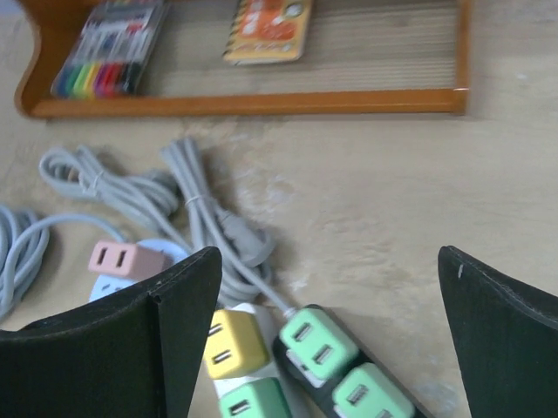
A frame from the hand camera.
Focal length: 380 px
Q1. State the distance between the gripper fingertips and the yellow plug at (234, 354). I need it in cm. Reply in plain English.
A1. That's about 12.5 cm.

